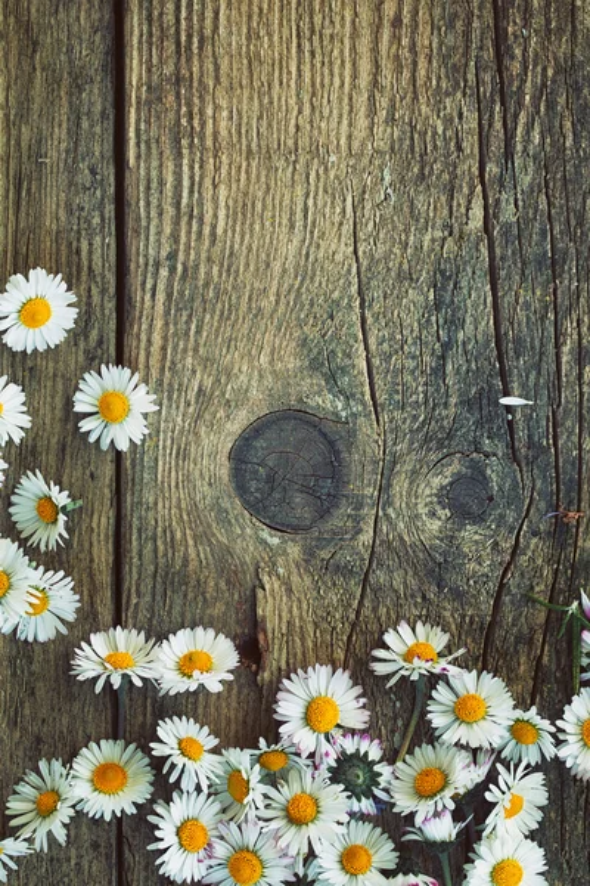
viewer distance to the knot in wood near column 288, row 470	43.6 cm
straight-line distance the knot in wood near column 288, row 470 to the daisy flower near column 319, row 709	6.4 cm
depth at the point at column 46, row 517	43.8 cm
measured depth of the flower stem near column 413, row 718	43.6 cm
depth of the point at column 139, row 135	43.5 cm
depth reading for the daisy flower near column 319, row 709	42.9 cm
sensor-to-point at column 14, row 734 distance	44.4 cm
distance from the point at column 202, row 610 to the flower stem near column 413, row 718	6.4 cm
